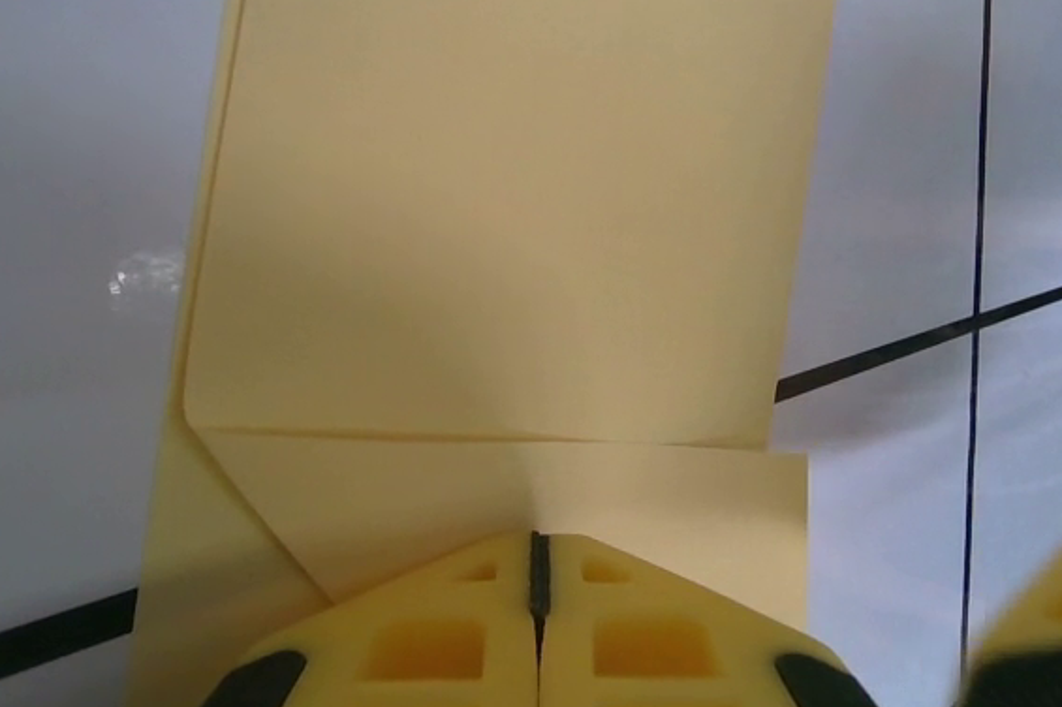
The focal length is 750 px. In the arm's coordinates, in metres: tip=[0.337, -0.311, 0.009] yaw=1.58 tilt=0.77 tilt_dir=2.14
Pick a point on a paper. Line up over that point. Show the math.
Paper: pixel (514, 126)
Going straight down, the gripper lands at: (527, 564)
Gap right in the picture ≈ -0.002 m
Gap up in the picture ≈ 0.055 m
Picture right, in the arm's axes = (cos(yaw), sin(yaw)) = (cos(1.58), sin(1.58)) = (-0.009, 1.000)
Picture up, in the arm's axes = (-sin(yaw), cos(yaw)) = (-1.000, -0.009)
Move = gap right × picture right + gap up × picture up = -0.002 × (-0.009, 1.000) + 0.055 × (-1.000, -0.009) = (-0.055, -0.002) m
Target = tip + move = (0.337, -0.311) + (-0.055, -0.002) = (0.282, -0.313) m
Length of the move = √((-0.055)² + (-0.002)²) = 0.055 m
Already lined up (within 0.02 m)? 0.055 ≥ 0.02, so no
